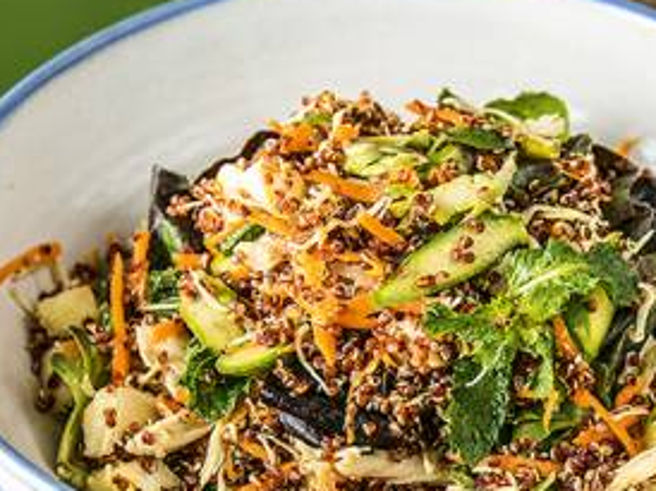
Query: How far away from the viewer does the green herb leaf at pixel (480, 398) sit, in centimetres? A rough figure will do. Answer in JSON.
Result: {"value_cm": 60}
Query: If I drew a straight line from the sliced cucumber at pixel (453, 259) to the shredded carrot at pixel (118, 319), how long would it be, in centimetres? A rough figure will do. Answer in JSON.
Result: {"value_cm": 9}
